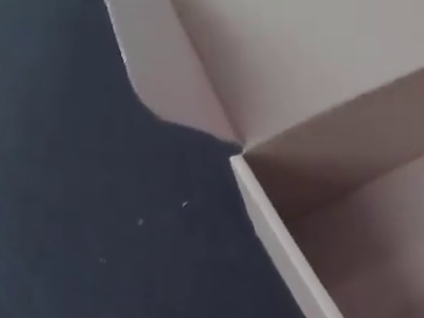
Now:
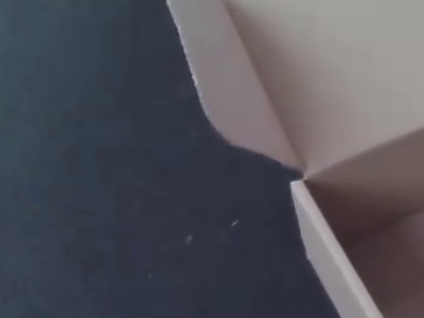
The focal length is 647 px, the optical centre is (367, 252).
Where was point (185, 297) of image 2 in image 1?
[136, 280]
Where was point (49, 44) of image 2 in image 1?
[1, 38]
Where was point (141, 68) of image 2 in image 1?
[89, 54]
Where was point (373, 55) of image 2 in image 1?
[310, 25]
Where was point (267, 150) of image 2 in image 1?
[201, 126]
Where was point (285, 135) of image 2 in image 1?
[223, 110]
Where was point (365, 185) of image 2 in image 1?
[307, 157]
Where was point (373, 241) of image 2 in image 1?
[321, 214]
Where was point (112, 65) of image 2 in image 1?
[61, 54]
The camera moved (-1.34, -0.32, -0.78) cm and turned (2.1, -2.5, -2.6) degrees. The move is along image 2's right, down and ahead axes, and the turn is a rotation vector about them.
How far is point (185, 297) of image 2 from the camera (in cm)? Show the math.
Same point in image 1: (136, 280)
Lens distortion: too large to triangulate
Estimated depth ~ 38.5 cm
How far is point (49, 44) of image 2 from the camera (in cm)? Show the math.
Same point in image 1: (1, 38)
Lens distortion: too large to triangulate
Estimated depth ~ 50.3 cm
